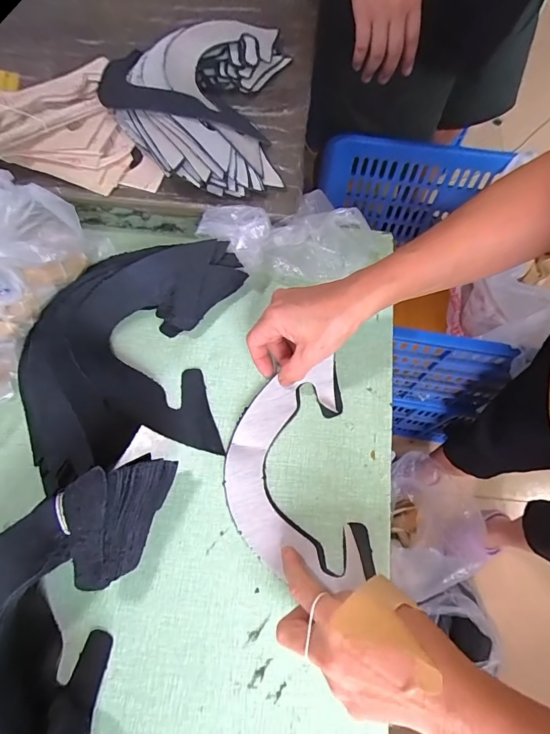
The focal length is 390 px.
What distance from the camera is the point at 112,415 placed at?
358mm

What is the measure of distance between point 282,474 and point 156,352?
0.18 metres

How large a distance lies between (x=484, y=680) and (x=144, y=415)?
319 mm

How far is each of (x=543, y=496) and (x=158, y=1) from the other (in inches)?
51.61

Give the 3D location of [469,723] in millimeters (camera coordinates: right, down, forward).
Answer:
(109, 200, 218)

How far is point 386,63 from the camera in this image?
0.54m

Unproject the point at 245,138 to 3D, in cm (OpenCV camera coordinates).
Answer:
(-3.3, -25.6, 43.6)

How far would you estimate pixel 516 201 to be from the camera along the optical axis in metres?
0.31

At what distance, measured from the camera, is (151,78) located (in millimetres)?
421

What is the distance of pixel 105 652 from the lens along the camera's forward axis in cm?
30.9

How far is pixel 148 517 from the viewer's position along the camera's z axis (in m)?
0.32

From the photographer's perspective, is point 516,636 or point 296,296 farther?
point 516,636

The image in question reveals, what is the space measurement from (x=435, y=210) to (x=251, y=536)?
2.584 feet

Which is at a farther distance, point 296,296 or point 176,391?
point 176,391

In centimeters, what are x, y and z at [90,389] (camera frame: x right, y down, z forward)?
(-16.8, 2.1, 35.5)

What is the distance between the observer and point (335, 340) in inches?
13.23

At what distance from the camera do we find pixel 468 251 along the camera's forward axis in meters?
0.32

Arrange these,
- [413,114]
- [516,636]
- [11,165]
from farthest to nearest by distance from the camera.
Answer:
1. [516,636]
2. [413,114]
3. [11,165]

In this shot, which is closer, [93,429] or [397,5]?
[93,429]

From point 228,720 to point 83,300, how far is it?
38.3 cm

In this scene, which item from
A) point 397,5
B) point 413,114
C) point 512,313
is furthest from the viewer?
point 413,114

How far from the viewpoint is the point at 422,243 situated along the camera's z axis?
32.4cm

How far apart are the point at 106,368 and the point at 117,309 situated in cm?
6.8
